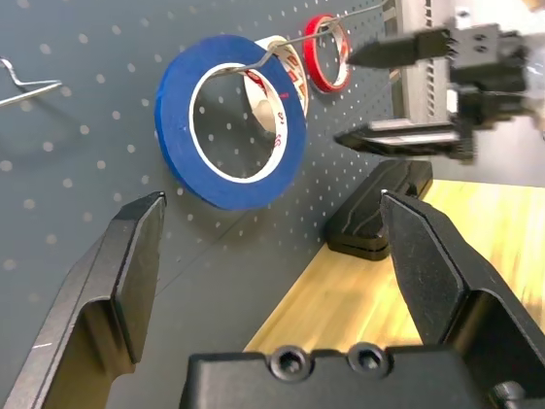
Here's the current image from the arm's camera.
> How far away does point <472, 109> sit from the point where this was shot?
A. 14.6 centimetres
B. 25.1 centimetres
B.
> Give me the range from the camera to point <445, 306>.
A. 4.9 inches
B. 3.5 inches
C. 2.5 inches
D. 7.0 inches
B.
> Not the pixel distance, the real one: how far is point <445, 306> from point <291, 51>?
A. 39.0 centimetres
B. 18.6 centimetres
A.
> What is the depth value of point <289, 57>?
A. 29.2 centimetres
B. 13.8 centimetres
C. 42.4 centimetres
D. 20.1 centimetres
C.
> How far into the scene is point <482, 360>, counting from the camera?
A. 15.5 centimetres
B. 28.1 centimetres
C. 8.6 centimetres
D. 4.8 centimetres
C.
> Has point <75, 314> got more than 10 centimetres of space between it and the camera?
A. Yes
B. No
B.
